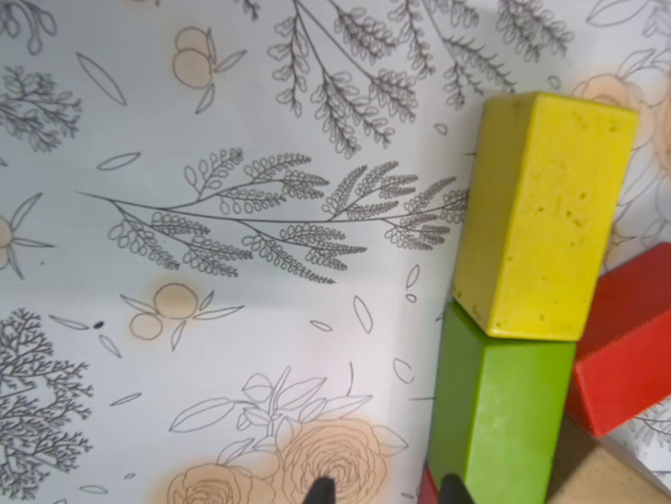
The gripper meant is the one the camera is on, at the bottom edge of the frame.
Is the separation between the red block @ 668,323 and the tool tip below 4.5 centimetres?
no
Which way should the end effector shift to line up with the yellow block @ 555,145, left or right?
right
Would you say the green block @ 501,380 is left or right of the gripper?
right
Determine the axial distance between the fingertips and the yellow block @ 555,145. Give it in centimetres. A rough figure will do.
4
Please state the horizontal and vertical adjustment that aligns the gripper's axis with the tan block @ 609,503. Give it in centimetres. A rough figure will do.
8 right / 4 down
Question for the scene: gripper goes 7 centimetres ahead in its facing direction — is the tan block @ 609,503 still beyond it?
no
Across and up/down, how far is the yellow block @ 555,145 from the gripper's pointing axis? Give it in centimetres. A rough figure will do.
4 right / 6 up
